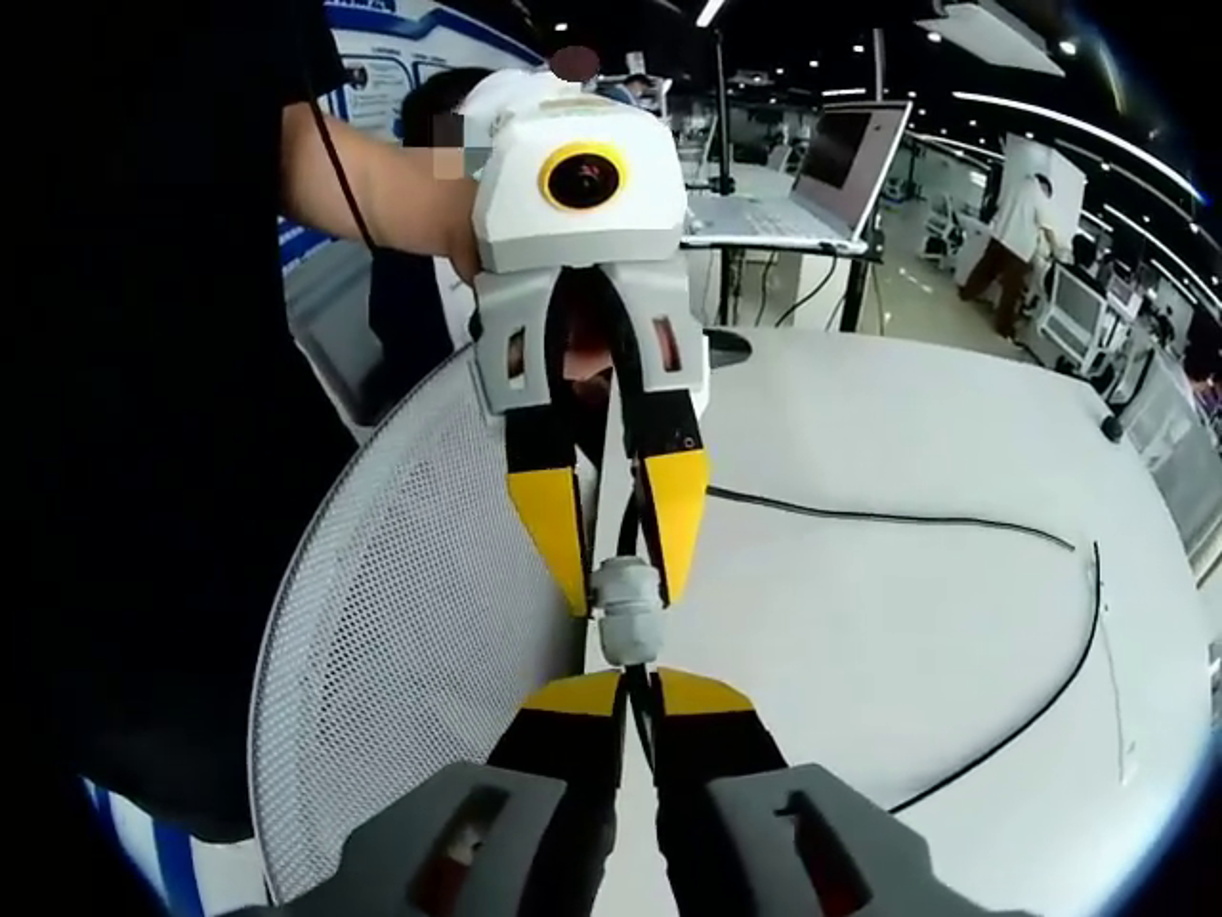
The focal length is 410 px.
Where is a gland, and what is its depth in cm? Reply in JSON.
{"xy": [629, 608], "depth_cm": 11.3}
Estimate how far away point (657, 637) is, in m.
0.11
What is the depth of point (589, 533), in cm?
35.2
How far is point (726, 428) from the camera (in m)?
0.41
